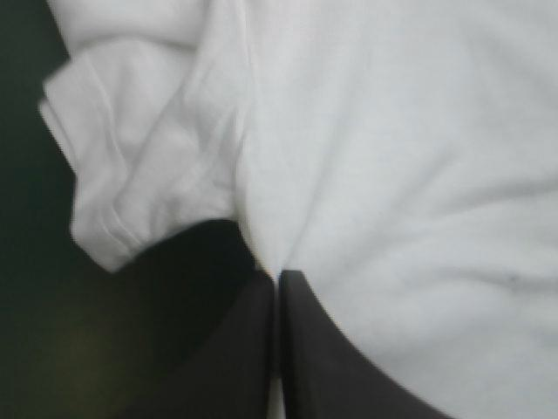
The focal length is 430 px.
What distance is the spot at column 27, row 47 from the camera at?
a. 0.59 metres
b. 0.35 metres
c. 0.21 metres
d. 0.97 metres

c

I'm checking: the spot at column 79, row 334 further than 0.4 metres from the camera?
a. No
b. Yes

a

I'd like the distance from the camera to the spot at column 172, row 397.
a. 0.06 metres
b. 0.10 metres
c. 0.03 metres
d. 0.04 metres

a

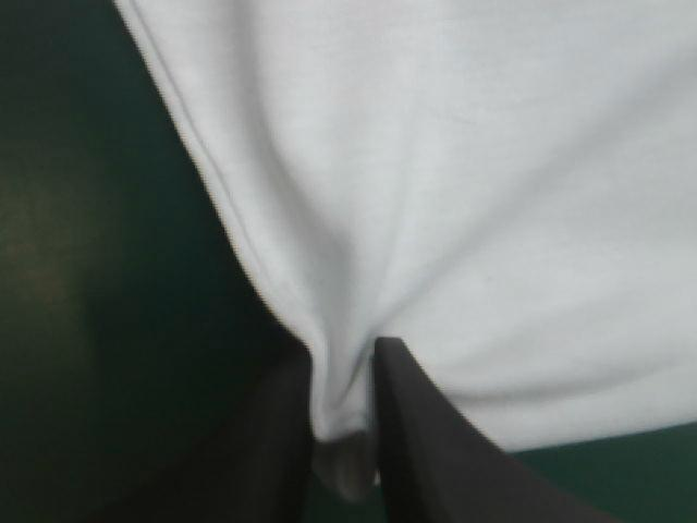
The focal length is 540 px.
What distance is the cloth located at column 435, row 196 from the camera at?
a. 0.13 metres
b. 0.51 metres
c. 0.26 metres

a

I'm checking: the spot at column 667, row 250 further than 0.06 metres from the camera?
a. No
b. Yes

b

I'd like the distance from the camera to the spot at column 560, row 53.
a. 0.14 metres
b. 0.08 metres

a

